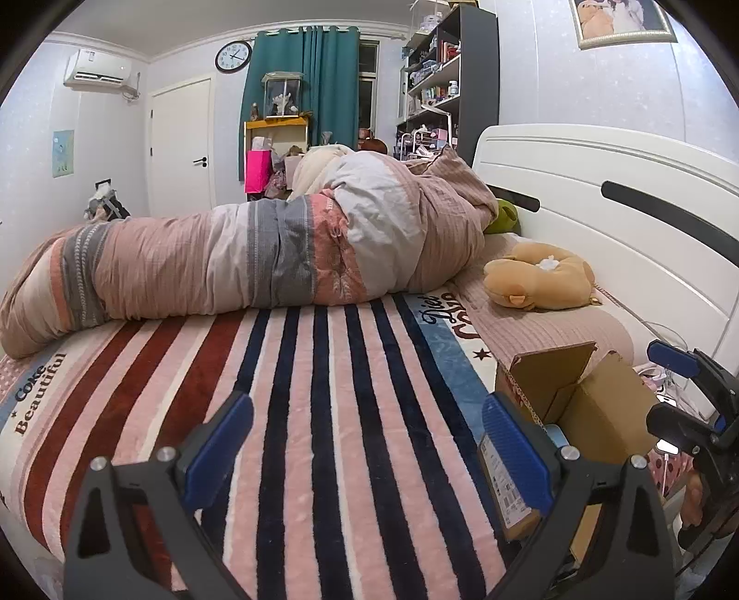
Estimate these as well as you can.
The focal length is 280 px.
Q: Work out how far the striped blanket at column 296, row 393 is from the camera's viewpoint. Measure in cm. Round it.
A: 44 cm.
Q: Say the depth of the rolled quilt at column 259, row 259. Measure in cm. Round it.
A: 57 cm.
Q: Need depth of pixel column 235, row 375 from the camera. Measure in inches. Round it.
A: 18 in.
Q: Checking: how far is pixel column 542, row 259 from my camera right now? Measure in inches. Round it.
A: 25 in.
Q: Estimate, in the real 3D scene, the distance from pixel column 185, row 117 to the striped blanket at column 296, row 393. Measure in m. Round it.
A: 3.40 m.
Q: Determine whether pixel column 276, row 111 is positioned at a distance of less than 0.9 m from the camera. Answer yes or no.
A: No.
